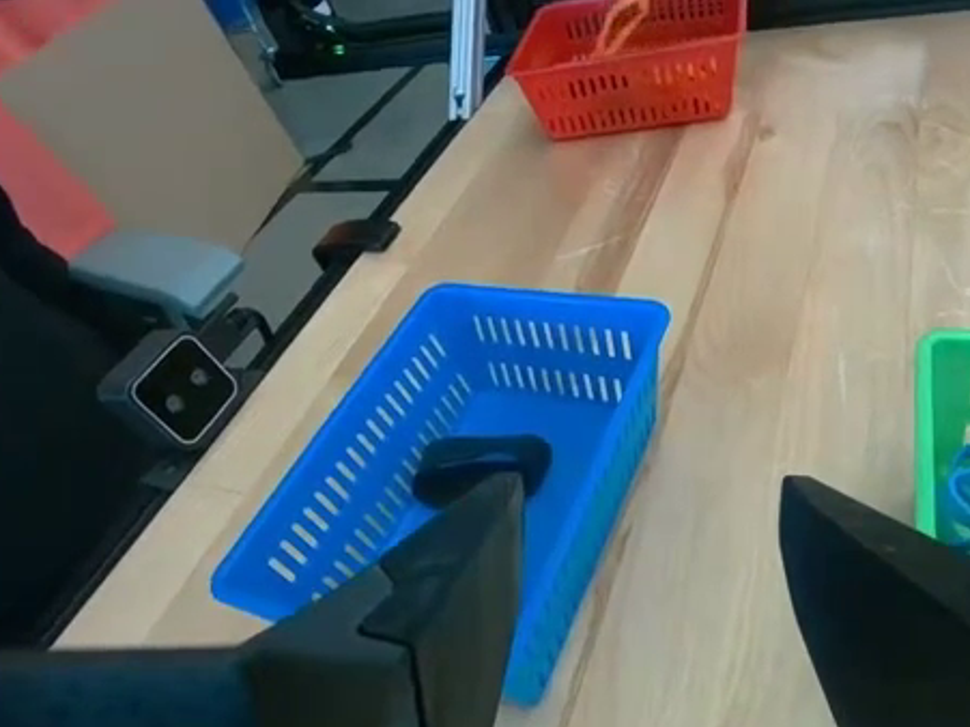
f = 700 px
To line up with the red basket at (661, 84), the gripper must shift right.
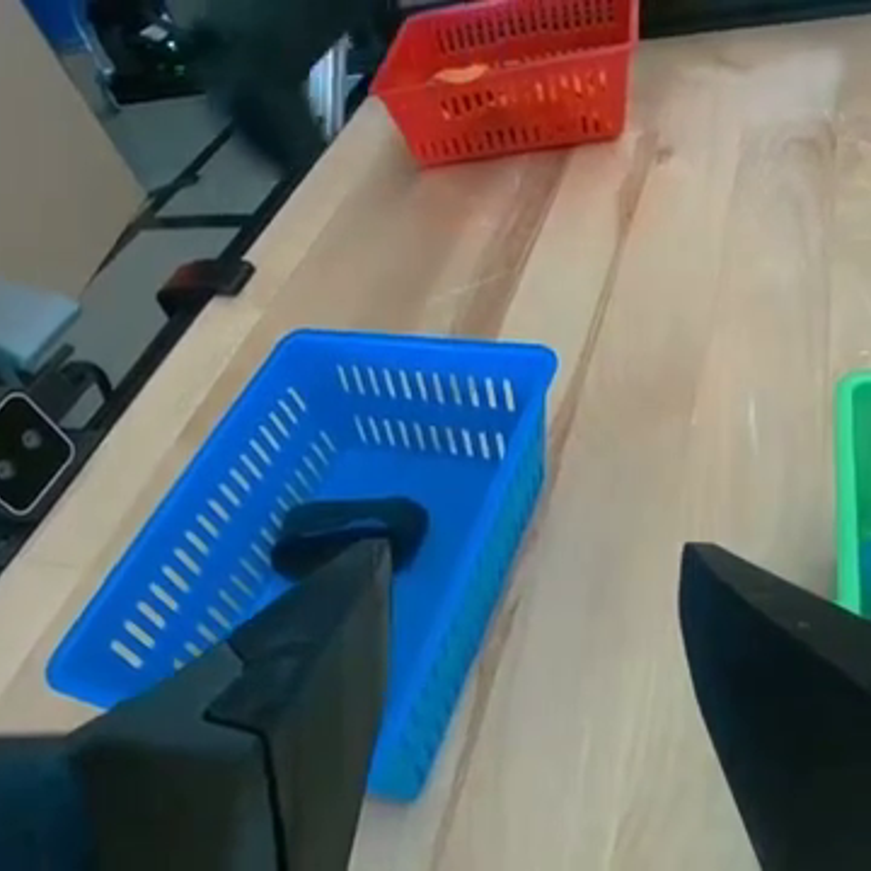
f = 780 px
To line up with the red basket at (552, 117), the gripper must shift right.
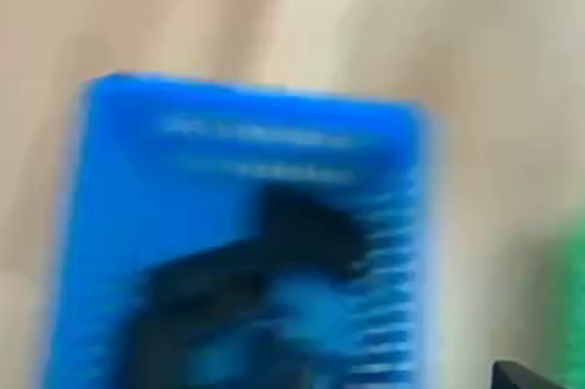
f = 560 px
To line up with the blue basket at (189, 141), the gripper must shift left.
